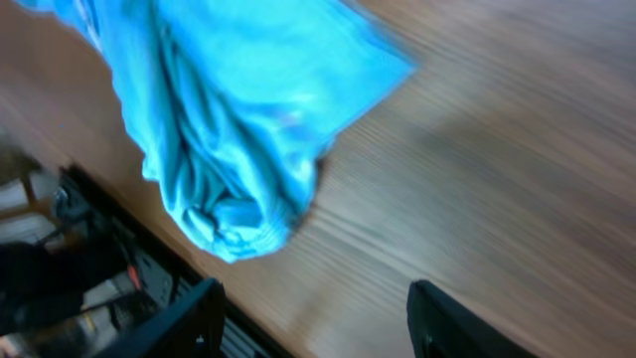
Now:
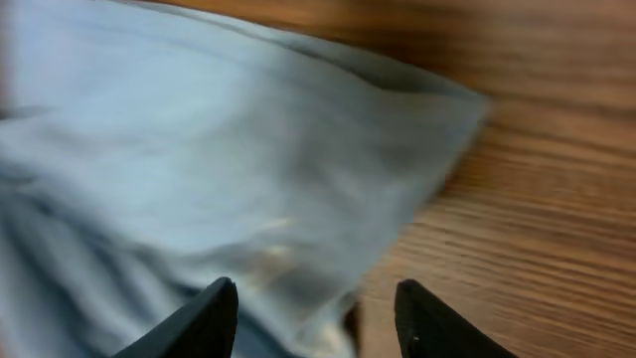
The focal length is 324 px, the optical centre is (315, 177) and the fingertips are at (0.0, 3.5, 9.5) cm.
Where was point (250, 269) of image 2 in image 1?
[277, 118]
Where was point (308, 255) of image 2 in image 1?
[310, 119]
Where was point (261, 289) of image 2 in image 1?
[279, 129]
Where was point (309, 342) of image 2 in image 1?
[293, 163]
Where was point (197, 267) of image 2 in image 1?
[249, 111]
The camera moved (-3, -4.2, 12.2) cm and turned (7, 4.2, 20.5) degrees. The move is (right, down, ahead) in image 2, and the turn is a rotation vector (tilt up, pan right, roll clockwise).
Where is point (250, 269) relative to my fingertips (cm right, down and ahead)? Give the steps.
Match in image 1: (277, 118)
Lens distortion: small
With the camera's turn undone = (277, 118) rotated by (-7, -4.2, -20.5) degrees = (242, 178)
Parallax in y = 178 - 269 = -91 px
Pixels from centre = 178 - 177 = 1 px
Depth = (focal length * move down - pixels from centre * move ahead) / parallax = (324 * (-4.2) - 1 * 12.2) / (-91) = (-1360.8 - 12.2) / (-91) = -1373 / (-91) = 15.1 cm
Right of the camera = (x - centre x) * depth / focal length = (250 - 315) * 15.1 / 324 = -3.0 cm
Down from the camera = (y - centre y) * depth / focal length = (269 - 177) * 15.1 / 324 = 4.3 cm
Offset = (right, down, depth) - fingertips = (-3.0, 4.3, 15.1) - (0.0, 3.5, 9.5) = (-3.0, 0.8, 5.6) cm
Between the fingers? no
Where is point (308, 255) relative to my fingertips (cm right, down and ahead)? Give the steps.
Match in image 1: (310, 119)
Lens distortion: small
With the camera's turn undone = (310, 119) rotated by (-7, -4.2, -20.5) degrees = (274, 168)
Parallax in y = 168 - 255 = -87 px
Pixels from centre = 168 - 177 = -9 px
Depth = (focal length * move down - pixels from centre * move ahead) / parallax = (324 * (-4.2) - (-9) * 12.2) / (-87) = (-1360.8 - (-109.8)) / (-87) = -1251 / (-87) = 14.4 cm
Right of the camera = (x - centre x) * depth / focal length = (308 - 315) * 14.4 / 324 = -0.3 cm
Down from the camera = (y - centre y) * depth / focal length = (255 - 177) * 14.4 / 324 = 3.5 cm
Offset = (right, down, depth) - fingertips = (-0.3, 3.5, 14.4) - (0.0, 3.5, 9.5) = (-0.3, 0.0, 4.9) cm
Between the fingers? no
